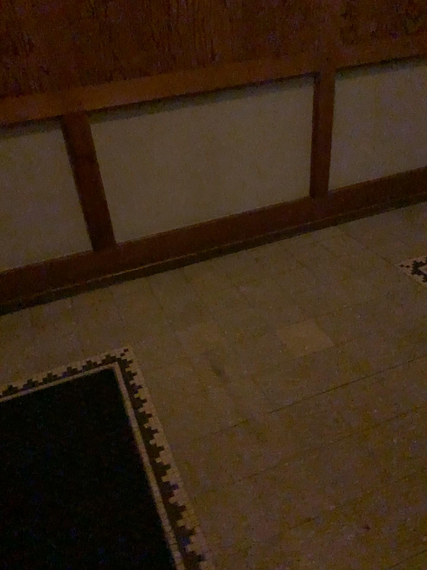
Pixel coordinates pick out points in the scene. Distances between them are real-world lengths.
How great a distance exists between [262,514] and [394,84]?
229cm

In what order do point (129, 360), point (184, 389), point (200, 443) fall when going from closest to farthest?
1. point (200, 443)
2. point (184, 389)
3. point (129, 360)

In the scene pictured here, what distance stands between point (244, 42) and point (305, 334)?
1.35 metres

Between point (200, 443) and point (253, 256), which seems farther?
point (253, 256)

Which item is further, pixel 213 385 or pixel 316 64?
pixel 316 64

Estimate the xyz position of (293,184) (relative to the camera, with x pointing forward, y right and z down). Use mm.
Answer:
(2689, 456, -569)

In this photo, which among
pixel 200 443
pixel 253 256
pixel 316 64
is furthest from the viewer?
pixel 253 256

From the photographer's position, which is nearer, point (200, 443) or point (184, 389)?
point (200, 443)

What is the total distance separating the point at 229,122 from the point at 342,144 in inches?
28.4

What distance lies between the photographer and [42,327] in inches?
88.9

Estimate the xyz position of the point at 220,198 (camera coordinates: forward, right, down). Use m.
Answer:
(2.56, 0.04, -0.47)

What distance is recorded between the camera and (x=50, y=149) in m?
2.10

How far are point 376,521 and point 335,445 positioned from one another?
0.27 m

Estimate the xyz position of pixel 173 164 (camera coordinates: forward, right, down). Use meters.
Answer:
(2.37, -0.20, -0.60)

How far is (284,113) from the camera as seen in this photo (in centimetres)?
243

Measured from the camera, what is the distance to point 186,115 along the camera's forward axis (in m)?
2.26

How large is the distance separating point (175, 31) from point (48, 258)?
121 centimetres

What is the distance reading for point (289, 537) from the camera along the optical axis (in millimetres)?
1359

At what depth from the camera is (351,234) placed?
277cm

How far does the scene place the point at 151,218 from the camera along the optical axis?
8.10 ft

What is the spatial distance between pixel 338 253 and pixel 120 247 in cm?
118

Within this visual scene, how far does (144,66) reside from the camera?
6.73ft

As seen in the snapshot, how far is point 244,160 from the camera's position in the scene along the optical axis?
2.49 meters
